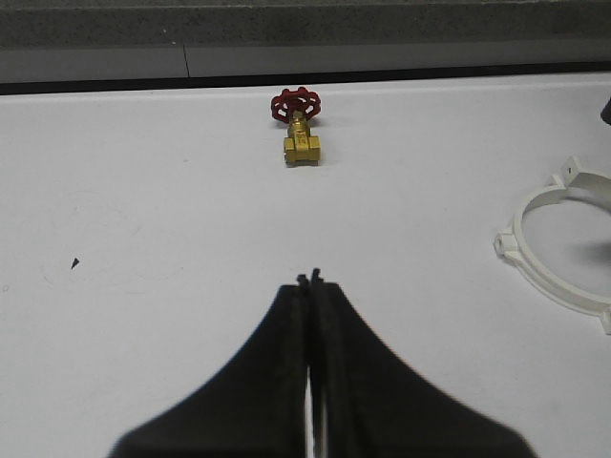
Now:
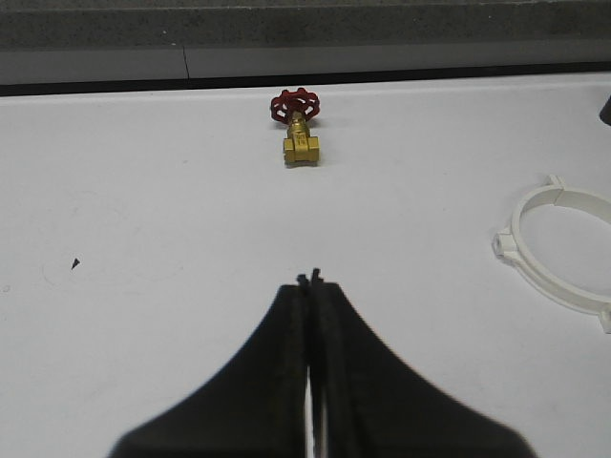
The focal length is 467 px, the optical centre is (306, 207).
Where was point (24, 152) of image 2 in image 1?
[24, 151]
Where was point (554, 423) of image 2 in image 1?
[555, 424]
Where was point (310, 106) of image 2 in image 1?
[311, 105]
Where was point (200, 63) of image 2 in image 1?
[200, 62]
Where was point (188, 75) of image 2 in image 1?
[188, 74]
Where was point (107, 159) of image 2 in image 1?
[107, 158]
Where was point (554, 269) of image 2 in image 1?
[555, 269]
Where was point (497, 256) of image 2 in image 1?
[499, 256]
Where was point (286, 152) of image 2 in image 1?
[287, 151]
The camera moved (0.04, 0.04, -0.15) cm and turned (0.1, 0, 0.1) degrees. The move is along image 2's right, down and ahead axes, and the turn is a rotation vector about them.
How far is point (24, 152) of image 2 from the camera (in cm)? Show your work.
Same point in image 1: (24, 151)
Lens distortion: small
Corrected for the turn = (24, 151) rotated by (-0.1, 0, -0.1) degrees = (24, 152)
Parallax in x = 24 − 24 = 0 px, too small to triangulate
Depth ≈ 46.4 cm
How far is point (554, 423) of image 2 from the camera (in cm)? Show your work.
Same point in image 1: (555, 424)
Lens distortion: small
Corrected for the turn = (555, 424) rotated by (-0.1, 0, -0.1) degrees = (556, 425)
Parallax in x = 556 − 554 = 2 px, too small to triangulate
Depth ≈ 31.6 cm
